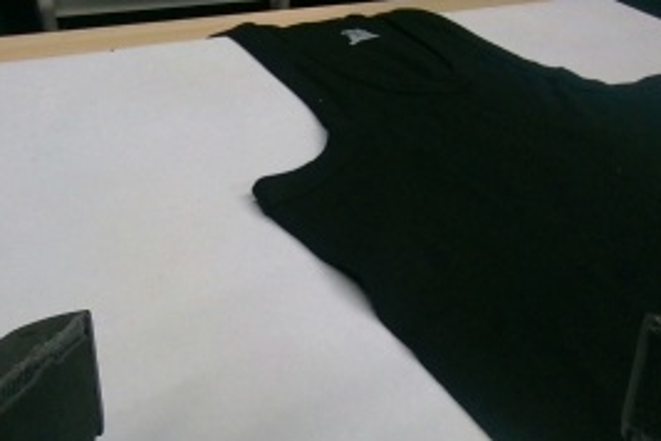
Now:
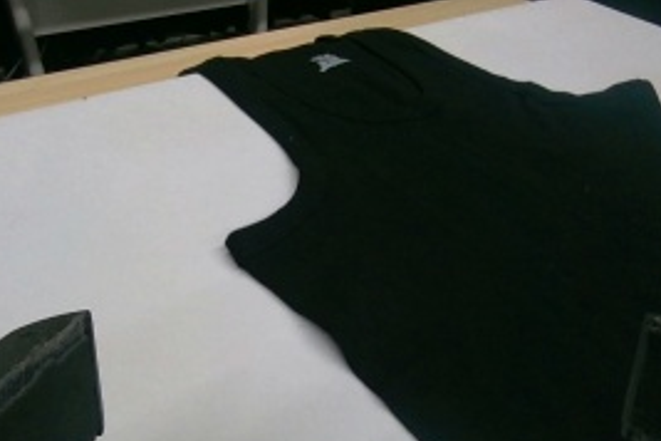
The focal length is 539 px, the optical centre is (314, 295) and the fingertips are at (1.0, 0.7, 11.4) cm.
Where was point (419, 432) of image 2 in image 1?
[452, 386]
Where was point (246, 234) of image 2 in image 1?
[273, 183]
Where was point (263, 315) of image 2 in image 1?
[289, 262]
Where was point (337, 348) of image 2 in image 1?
[366, 297]
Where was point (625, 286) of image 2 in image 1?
[656, 260]
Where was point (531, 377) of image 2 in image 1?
[562, 339]
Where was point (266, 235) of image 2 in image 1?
[293, 185]
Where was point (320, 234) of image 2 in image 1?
[348, 189]
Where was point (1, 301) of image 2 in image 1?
[20, 227]
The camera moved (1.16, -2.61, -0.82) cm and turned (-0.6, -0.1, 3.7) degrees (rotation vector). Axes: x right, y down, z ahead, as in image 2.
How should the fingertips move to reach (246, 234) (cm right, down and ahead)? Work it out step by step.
In image 1: (273, 183)
Lens distortion: small
Without the rotation = (273, 183) rotated by (0.6, 0.1, -3.7) degrees = (267, 180)
Parallax in y = 180 - 234 = -54 px
Pixels from centre = 180 - 295 = -115 px
Depth = (focal length * move down - pixels from centre * move ahead) / parallax = (539 * (-2.61) - (-115) * (-0.82)) / (-54) = (-1406.79 - 94.3) / (-54) = -1501.09 / (-54) = 27.8 cm
Right of the camera = (x - centre x) * depth / focal length = (246 - 314) * 27.8 / 539 = -3.5 cm
Down from the camera = (y - centre y) * depth / focal length = (234 - 295) * 27.8 / 539 = -3.1 cm
From the fingertips = (right, down, depth) - fingertips = (-3.5, -3.1, 27.8) - (1.0, 0.7, 11.4) = (-4.5, -3.8, 16.4) cm
Would closing now pinch that exact spot? no
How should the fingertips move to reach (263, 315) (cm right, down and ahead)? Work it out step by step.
In image 1: (289, 262)
Lens distortion: small
Without the rotation = (289, 262) rotated by (0.6, 0.1, -3.7) degrees = (288, 258)
Parallax in y = 258 - 315 = -57 px
Pixels from centre = 258 - 295 = -37 px
Depth = (focal length * move down - pixels from centre * move ahead) / parallax = (539 * (-2.61) - (-37) * (-0.82)) / (-57) = (-1406.79 - 30.34) / (-57) = -1437.13 / (-57) = 25.2 cm
Right of the camera = (x - centre x) * depth / focal length = (263 - 314) * 25.2 / 539 = -2.4 cm
Down from the camera = (y - centre y) * depth / focal length = (315 - 295) * 25.2 / 539 = 0.9 cm
From the fingertips = (right, down, depth) - fingertips = (-2.4, 0.9, 25.2) - (1.0, 0.7, 11.4) = (-3.4, 0.2, 13.8) cm
Would closing now pinch that exact spot? no
